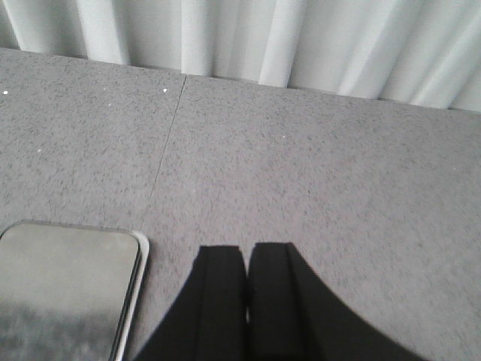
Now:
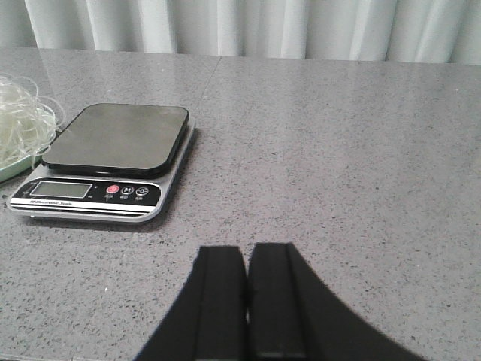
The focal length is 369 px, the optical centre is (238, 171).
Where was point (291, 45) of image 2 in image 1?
[272, 70]
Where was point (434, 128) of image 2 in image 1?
[426, 246]
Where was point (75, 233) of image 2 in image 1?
out of view
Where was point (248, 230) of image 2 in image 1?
out of view
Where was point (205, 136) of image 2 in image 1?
[162, 257]
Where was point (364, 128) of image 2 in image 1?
[349, 245]
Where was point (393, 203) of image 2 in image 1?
out of view
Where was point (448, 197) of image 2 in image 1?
out of view
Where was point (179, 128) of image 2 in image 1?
[128, 284]
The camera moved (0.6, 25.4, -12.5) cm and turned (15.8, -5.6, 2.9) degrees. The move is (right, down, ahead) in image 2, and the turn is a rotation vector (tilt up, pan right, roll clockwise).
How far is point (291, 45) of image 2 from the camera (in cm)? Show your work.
In image 1: (272, 70)
Lens distortion: small
Without the rotation = (272, 70) rotated by (-15.8, 5.6, -2.9) degrees = (305, 171)
Disparity in y = 171 - 45 = 126 px
Pixels from centre = 171 - 171 = 0 px
Depth = (focal length · move down - pixels from centre · move ahead) / disparity = (369 · 25.4 - 0 · (-12.5)) / 126 = (9372.6 - 0) / 126 = 9372.6 / 126 = 74.4 cm
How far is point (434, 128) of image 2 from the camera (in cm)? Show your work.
In image 1: (426, 246)
Lens distortion: small
Without the rotation = (426, 246) rotated by (-15.8, 5.6, -2.9) degrees = (504, 357)
Disparity in y = 357 - 128 = 229 px
Pixels from centre = 357 - 171 = 186 px
Depth = (focal length · move down - pixels from centre · move ahead) / disparity = (369 · 25.4 - 186 · (-12.5)) / 229 = (9372.6 - (-2325)) / 229 = 11697.6 / 229 = 51.1 cm
